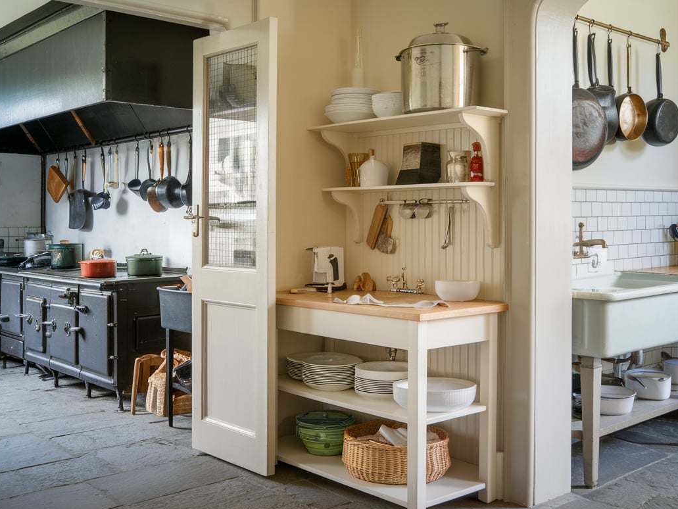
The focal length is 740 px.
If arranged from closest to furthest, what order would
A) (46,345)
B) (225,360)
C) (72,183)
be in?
1. (225,360)
2. (46,345)
3. (72,183)

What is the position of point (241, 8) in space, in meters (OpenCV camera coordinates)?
(-0.50, -1.27, 3.85)

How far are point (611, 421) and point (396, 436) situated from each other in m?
1.15

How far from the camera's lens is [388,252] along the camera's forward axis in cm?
403

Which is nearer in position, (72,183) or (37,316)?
(37,316)

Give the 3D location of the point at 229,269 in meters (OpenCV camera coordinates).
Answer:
(-0.57, 0.08, 3.84)

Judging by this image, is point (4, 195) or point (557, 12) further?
point (4, 195)

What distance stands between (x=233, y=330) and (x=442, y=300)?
1.10 metres

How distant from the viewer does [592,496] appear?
344cm

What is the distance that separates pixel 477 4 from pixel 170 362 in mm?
2742

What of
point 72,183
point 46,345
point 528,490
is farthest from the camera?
point 72,183

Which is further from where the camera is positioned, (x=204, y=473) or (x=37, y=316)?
(x=37, y=316)

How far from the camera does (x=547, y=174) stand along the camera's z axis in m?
3.36

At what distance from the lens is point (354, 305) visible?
3.37 meters

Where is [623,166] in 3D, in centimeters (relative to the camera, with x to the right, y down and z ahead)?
(186, -58, 486)

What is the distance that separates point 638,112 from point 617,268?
102cm

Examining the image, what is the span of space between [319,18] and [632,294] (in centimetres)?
219

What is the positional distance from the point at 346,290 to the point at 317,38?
54.8 inches

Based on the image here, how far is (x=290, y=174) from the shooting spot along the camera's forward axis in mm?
3952

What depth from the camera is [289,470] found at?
12.4ft

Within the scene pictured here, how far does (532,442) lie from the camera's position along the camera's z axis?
3.32 m

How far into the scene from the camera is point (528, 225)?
130 inches

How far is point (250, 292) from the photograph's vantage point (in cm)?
371
